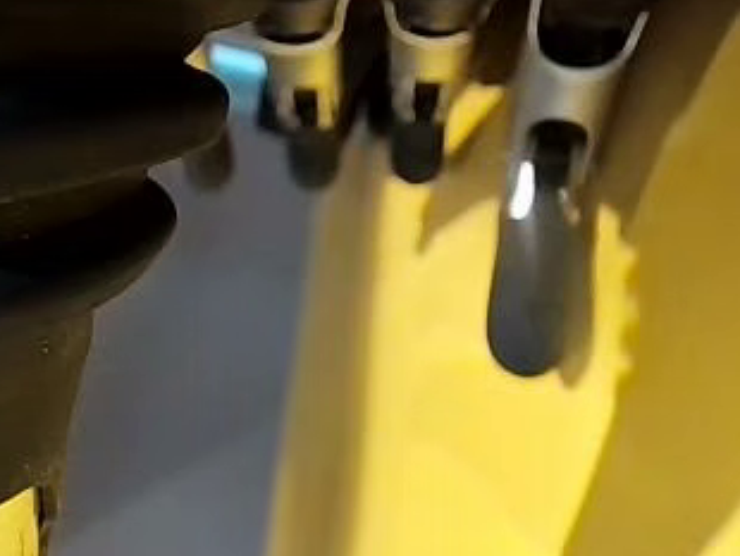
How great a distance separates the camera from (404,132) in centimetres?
16.7

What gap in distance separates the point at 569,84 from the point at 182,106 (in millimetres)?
77

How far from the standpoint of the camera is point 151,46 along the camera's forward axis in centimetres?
6.0

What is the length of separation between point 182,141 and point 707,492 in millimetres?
92

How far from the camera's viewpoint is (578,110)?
0.126m

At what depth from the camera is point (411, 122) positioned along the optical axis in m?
0.162

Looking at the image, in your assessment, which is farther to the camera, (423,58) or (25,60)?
(423,58)

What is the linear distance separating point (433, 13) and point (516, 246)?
1.72 inches

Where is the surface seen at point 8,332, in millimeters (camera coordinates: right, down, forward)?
(-31, 5, 59)

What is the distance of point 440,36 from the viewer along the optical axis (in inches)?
5.33

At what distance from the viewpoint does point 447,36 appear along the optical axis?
0.135 m

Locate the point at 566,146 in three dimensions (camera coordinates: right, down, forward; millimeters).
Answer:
(35, -23, 130)

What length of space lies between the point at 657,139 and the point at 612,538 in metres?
0.070

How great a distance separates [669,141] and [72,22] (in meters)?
0.106

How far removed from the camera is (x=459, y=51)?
14.2 cm

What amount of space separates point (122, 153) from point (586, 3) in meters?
0.075

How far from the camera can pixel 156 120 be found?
0.206ft

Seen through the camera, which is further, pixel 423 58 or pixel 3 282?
pixel 423 58

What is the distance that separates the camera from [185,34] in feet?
0.205

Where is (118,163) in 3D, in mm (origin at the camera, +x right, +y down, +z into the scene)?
(-22, -10, 61)
